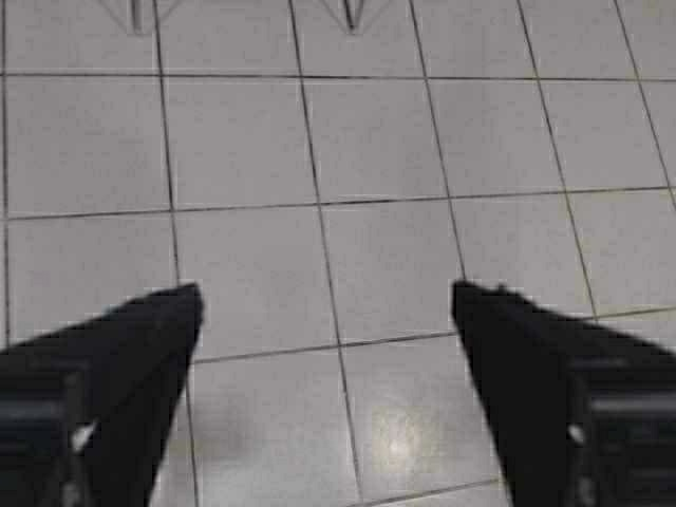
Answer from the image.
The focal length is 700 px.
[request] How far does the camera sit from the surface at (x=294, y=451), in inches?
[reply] 47.0 in
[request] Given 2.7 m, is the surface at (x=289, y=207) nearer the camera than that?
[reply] Yes
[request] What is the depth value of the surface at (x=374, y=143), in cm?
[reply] 140.2 cm
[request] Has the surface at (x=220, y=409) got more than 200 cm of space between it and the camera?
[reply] No
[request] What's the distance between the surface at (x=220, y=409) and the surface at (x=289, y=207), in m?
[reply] 0.394 m
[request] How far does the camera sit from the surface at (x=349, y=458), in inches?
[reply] 47.7 in
